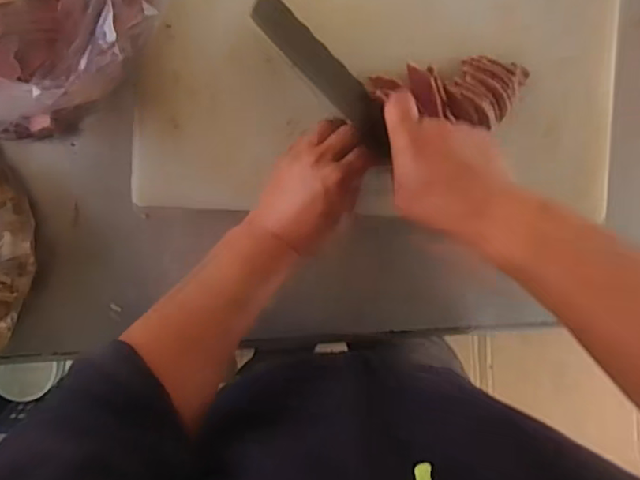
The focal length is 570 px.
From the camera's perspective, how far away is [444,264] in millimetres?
590

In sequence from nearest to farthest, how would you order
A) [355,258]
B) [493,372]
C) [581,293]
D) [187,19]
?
[581,293]
[187,19]
[355,258]
[493,372]

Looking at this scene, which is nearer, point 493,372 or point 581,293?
point 581,293

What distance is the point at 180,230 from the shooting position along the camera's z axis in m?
0.54

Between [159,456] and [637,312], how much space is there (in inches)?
11.60

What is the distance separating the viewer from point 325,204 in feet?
1.53

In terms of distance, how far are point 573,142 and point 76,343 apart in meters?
0.51

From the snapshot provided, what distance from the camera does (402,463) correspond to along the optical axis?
338mm

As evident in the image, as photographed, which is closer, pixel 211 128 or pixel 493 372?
pixel 211 128

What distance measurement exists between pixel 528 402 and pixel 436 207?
1162 millimetres

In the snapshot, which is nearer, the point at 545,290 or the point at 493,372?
the point at 545,290

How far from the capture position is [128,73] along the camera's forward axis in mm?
501

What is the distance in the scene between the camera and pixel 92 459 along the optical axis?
0.956 feet

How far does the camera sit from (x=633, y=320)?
1.255 ft

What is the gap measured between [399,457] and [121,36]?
1.198 feet

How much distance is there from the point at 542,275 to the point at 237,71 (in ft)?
1.02

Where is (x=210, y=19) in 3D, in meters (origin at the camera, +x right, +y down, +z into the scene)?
(-0.102, -0.204, 0.515)

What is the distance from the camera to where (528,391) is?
1.46 meters

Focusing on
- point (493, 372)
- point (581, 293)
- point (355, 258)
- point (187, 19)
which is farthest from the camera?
point (493, 372)

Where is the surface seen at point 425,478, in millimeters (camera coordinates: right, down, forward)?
(54, 126, 324)

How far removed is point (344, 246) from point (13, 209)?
0.31m

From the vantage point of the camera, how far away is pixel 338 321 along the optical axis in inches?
22.62

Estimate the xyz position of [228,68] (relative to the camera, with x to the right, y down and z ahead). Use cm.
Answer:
(-8.8, -16.2, 52.9)
